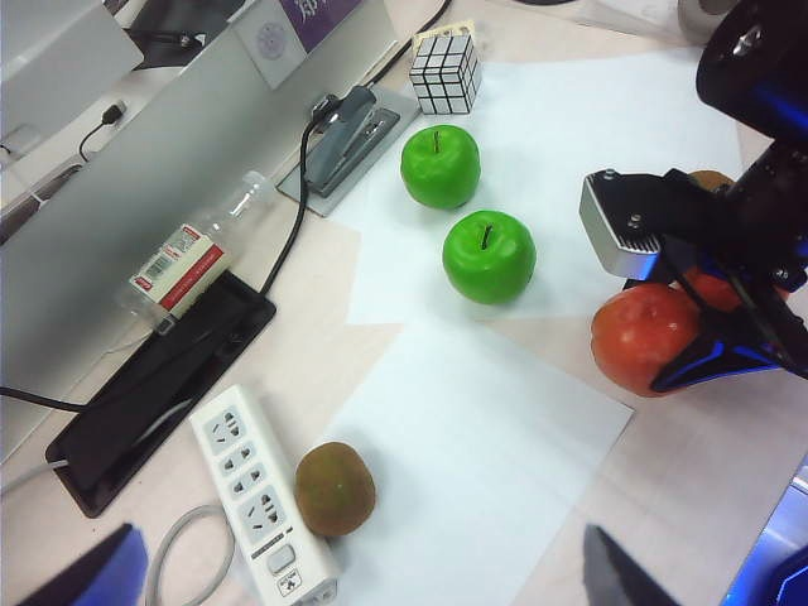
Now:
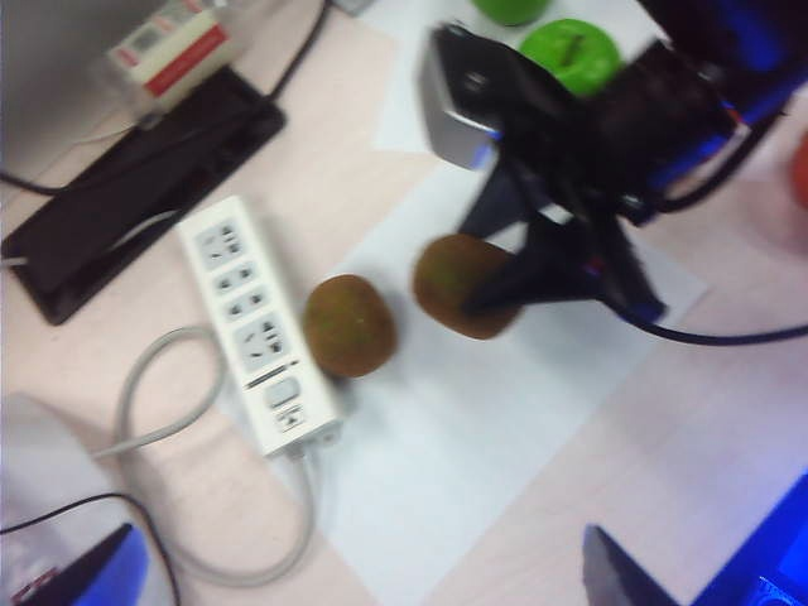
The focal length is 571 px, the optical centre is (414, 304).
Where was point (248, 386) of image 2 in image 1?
[253, 557]
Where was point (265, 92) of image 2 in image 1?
[259, 289]
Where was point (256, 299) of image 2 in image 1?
[255, 476]
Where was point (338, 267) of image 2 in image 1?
[323, 435]
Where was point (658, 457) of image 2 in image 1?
hidden
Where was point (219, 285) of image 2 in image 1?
[224, 467]
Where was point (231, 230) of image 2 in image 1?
[232, 415]
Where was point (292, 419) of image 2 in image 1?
[291, 583]
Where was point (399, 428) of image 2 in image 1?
[388, 579]
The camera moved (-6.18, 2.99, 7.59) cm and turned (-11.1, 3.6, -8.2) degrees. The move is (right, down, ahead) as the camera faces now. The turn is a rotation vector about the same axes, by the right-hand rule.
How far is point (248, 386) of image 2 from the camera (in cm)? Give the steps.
Match in image 1: (253, 557)
Lens distortion: small
Corrected for the turn = (253, 557) rotated by (11.1, -3.6, 8.2) degrees = (199, 411)
Shift in x = 199 - 248 = -49 px
Pixels from centre = 199 - 414 = -215 px
Depth = (focal length * move right - pixels from centre * move ahead) / shift = (571 * (-6.18) - (-215) * 7.59) / (-49) = (-3528.78 - (-1631.85)) / (-49) = -1896.93 / (-49) = 38.7 cm
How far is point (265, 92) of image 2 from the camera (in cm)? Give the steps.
Match in image 1: (259, 289)
Lens distortion: small
Corrected for the turn = (259, 289) rotated by (11.1, -3.6, 8.2) degrees = (227, 149)
Shift in y = 149 - 92 = 57 px
Pixels from centre = 149 - 304 = -155 px
Depth = (focal length * move down - pixels from centre * move ahead) / shift = (571 * 2.99 - (-155) * 7.59) / 57 = (1707.29 - (-1176.45)) / 57 = 2883.74 / 57 = 50.6 cm
